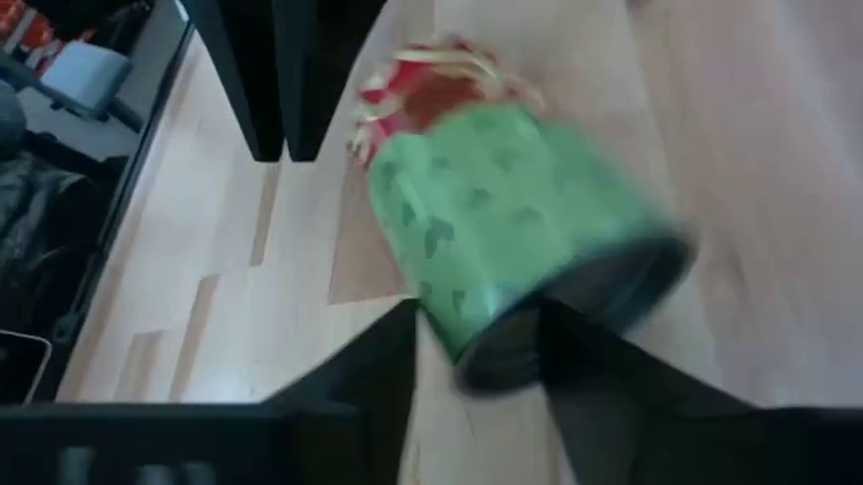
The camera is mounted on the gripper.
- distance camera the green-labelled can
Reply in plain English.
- From where the picture was taken, the green-labelled can is about 3.5 inches away.
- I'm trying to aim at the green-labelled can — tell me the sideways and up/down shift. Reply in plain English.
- The sideways and vertical offset from the gripper's axis to the green-labelled can is 0.3 inches right and 1.1 inches up.
